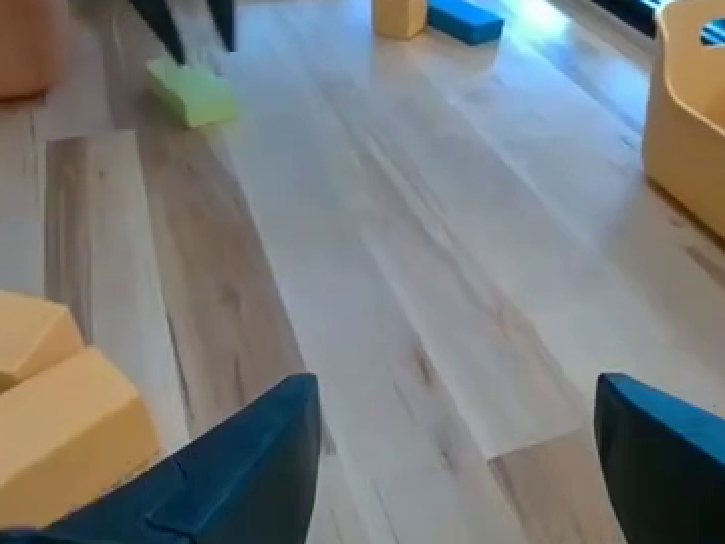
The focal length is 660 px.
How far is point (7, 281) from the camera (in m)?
0.26
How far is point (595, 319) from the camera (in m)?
0.26
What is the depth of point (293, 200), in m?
0.31
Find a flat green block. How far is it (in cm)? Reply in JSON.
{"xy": [194, 93], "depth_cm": 36.7}
